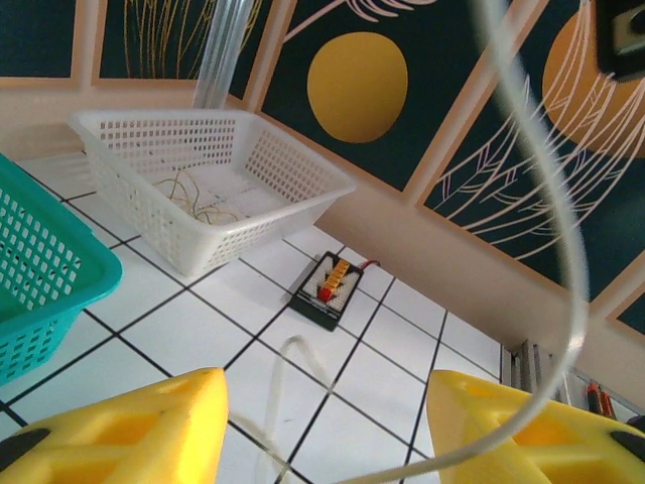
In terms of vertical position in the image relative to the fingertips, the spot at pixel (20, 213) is further up.
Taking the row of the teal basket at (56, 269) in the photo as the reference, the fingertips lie below it.
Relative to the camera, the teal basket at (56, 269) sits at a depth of 13 inches.
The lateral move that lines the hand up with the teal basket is 9 inches left.
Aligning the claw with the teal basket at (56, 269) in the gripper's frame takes 9 inches left and 4 inches down.
